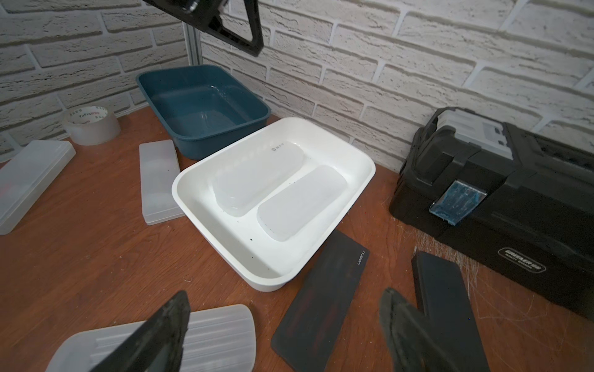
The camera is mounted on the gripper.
Operator: Along the tool's pointing axis, how far past the tip is the black pencil case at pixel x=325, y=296 (cm)? Tell me briefly.
Robot: 13.8 cm more.
Operator: Along the tool's pointing axis, how far past the tip is the white box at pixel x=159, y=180 (cm)? Tell me briefly.
Robot: 29.4 cm more.
Operator: Measure the sideways offset of the black pencil case from the jaws. Report lengths in cm. Answer in a sentence.
Robot: That's 5.4 cm right.
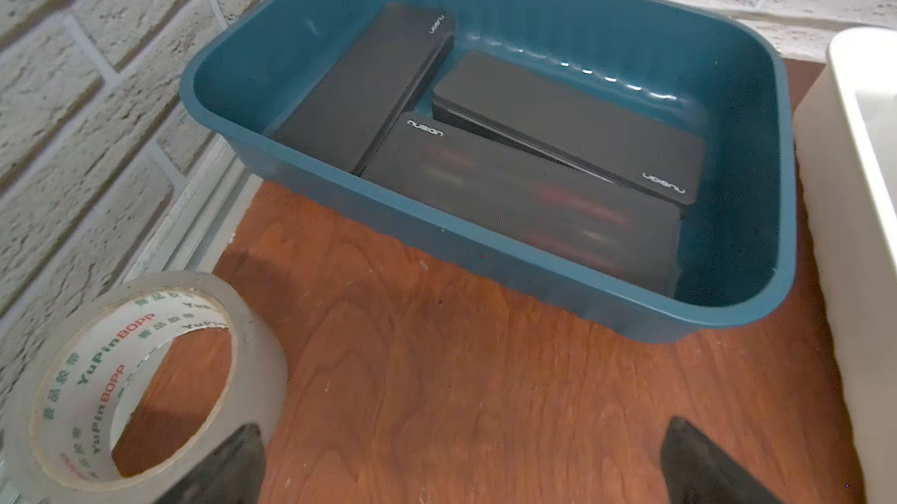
Operator: Along the tool's pointing axis, how far past the tip is the white storage box at pixel x=834, y=239 (cm)? Tell me briefly.
Robot: 15.0 cm more.
Operator: Measure the sideways offset of the white storage box at pixel x=834, y=239 from the jaws. Report lengths in cm. Answer in a sentence.
Robot: That's 22.6 cm right.
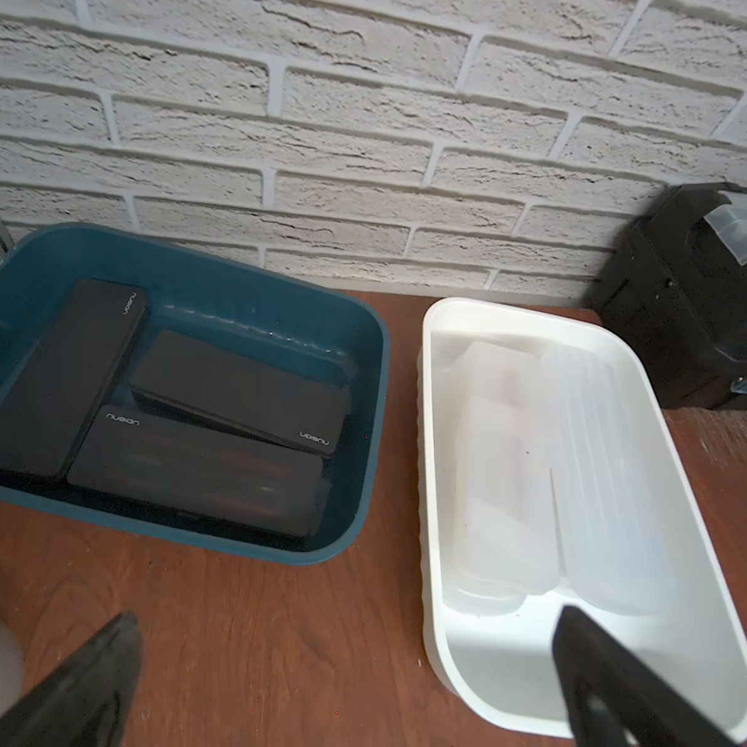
Operator: Along the tool's pointing axis, how far past the tip is the white rectangular plastic tub at pixel x=500, y=667 (cm)? Tell me briefly.
Robot: 13.8 cm more.
Operator: Measure the sideways offset of the dark teal rectangular plastic tub at pixel x=228, y=304 from the jaws. Report lengths in cm. Answer in a sentence.
Robot: That's 13.2 cm left.
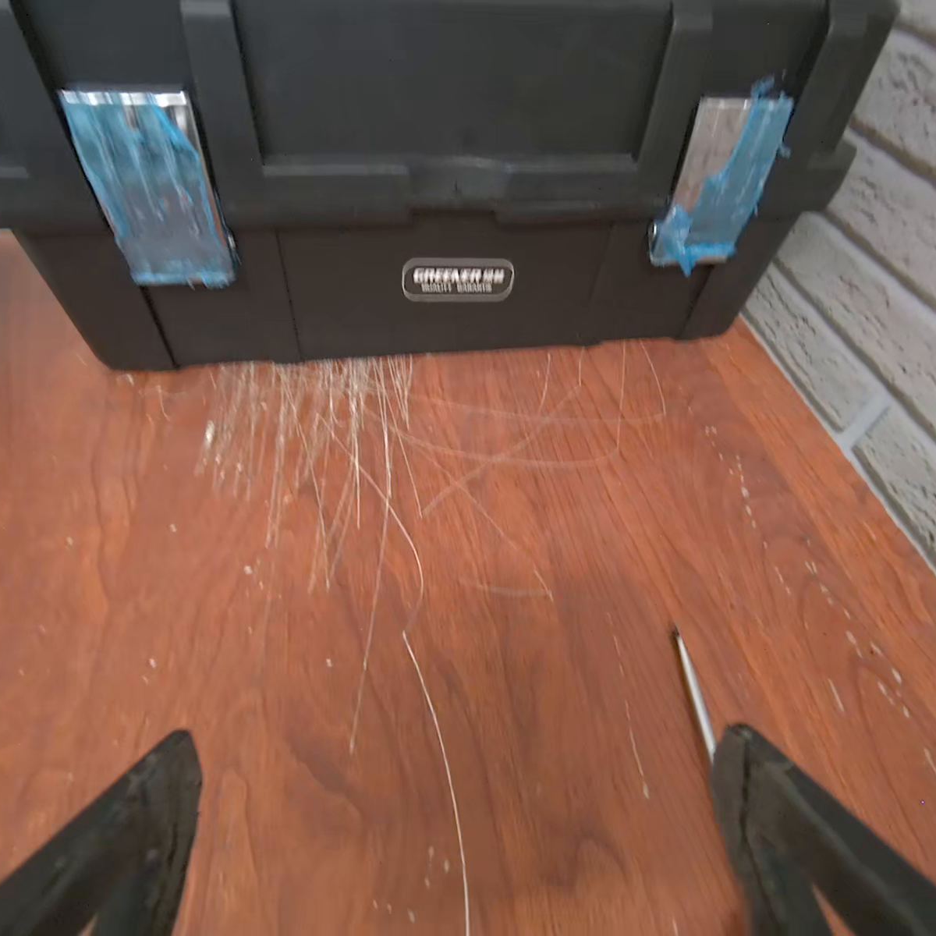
Operator: Along the tool's pointing axis, how far past the tip is the thin metal rod at pixel x=692, y=689 (cm)? Tell me briefly.
Robot: 8.7 cm more.
Operator: Measure the sideways offset of the thin metal rod at pixel x=692, y=689 from the jaws. Report lengths in cm. Answer in a sentence.
Robot: That's 9.1 cm right.
